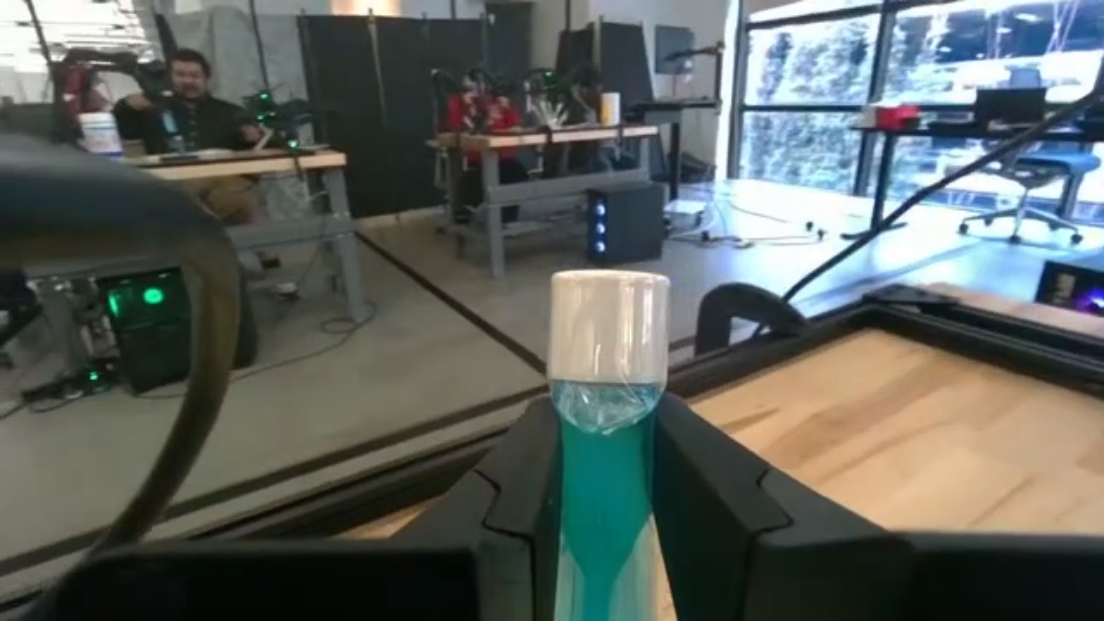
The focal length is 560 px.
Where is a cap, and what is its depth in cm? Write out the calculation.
Position in the image: (608, 338)
Edges: (551, 326), (666, 326)
Size in pixels = 666 - 551 = 115 px
Physical size ≈ 2.0 cm
Depth = focal length × physical size / size in pixels = 560 × 2.0 / 115 = 9.7 cm
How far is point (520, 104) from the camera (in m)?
3.530
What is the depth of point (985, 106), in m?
2.991
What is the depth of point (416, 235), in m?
4.602
